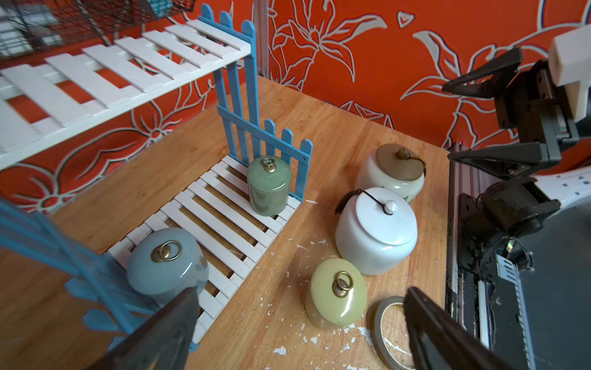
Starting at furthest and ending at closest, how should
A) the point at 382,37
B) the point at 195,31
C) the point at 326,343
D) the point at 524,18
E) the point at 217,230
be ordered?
the point at 382,37 > the point at 524,18 > the point at 217,230 > the point at 326,343 > the point at 195,31

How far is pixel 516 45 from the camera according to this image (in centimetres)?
48.1

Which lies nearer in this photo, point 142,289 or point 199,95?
point 142,289

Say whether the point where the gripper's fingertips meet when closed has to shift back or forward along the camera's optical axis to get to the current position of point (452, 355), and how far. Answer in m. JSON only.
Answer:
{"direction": "back", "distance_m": 0.033}

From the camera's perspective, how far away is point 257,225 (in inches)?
16.28

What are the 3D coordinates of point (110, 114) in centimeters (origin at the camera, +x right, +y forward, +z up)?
(-16.0, 17.6, 5.1)

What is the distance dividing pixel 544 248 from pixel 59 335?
0.893 metres

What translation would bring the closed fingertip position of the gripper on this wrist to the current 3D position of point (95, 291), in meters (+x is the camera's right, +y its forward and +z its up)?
(-0.196, 0.104, -0.051)

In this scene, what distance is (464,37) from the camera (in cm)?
51.4

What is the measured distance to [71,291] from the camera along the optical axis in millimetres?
181

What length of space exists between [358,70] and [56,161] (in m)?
0.772

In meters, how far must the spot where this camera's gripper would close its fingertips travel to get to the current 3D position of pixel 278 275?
0.296

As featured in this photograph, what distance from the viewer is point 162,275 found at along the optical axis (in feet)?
0.816

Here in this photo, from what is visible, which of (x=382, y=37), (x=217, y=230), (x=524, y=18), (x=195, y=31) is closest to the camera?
(x=195, y=31)

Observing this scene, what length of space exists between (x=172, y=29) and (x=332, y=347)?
484mm

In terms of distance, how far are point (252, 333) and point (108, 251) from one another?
271 mm

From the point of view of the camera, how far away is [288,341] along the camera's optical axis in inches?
12.30

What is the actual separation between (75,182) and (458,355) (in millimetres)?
618

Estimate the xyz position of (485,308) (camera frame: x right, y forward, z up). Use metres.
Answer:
(0.337, 0.373, -0.219)

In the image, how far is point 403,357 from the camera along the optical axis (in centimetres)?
31.7

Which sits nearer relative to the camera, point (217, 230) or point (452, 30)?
point (217, 230)

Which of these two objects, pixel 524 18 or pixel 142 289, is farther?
pixel 524 18

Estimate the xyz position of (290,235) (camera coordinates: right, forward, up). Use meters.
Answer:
(-0.017, 0.414, -0.106)

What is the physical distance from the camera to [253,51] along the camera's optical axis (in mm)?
290

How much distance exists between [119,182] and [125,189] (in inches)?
0.95

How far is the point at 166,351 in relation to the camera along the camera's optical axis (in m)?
0.079

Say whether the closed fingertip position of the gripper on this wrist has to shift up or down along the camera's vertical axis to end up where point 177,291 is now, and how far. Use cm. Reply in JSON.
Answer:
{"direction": "down", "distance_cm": 8.1}
